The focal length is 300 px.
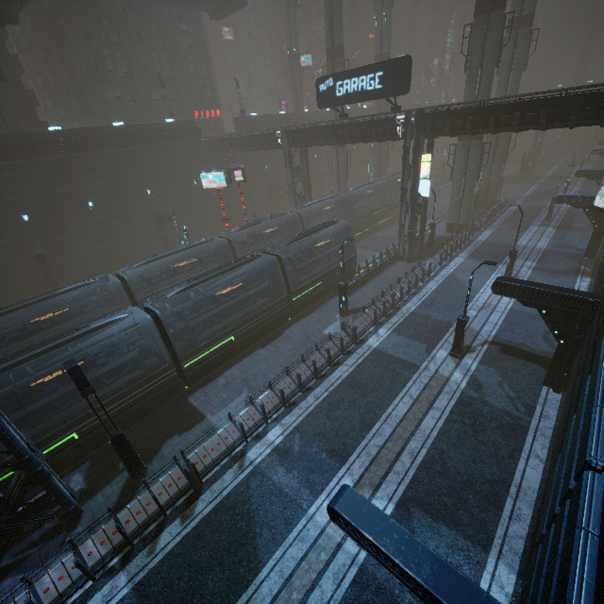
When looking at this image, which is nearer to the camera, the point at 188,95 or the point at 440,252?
the point at 440,252

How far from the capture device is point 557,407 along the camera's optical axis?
1326 centimetres

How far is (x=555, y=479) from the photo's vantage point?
26.1 feet

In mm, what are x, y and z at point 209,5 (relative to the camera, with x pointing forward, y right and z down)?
(37469, -11533, -36825)

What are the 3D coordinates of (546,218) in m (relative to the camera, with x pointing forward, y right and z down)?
(33.53, 27.19, -9.27)

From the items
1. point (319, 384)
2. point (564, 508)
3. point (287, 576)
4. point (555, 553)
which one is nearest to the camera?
point (555, 553)

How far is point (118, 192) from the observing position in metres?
32.9

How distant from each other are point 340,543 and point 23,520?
10601 mm

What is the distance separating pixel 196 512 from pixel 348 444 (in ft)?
20.7

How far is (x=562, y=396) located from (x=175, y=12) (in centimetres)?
5812

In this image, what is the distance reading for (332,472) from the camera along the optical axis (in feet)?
38.8

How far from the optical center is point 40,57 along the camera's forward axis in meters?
41.1

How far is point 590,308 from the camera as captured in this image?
1171 cm

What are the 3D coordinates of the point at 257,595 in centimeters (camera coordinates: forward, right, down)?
(891, -132, 864)

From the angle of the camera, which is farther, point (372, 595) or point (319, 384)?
point (319, 384)

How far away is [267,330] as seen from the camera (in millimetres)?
20125

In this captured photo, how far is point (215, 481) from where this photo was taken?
1199cm

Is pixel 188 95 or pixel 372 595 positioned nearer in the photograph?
pixel 372 595

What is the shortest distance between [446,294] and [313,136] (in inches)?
742

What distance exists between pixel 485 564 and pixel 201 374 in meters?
14.3

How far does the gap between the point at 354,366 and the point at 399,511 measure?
24.1 ft

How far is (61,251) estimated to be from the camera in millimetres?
30359

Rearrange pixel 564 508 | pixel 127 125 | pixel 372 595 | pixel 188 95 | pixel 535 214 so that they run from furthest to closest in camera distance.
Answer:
pixel 188 95 → pixel 535 214 → pixel 127 125 → pixel 372 595 → pixel 564 508
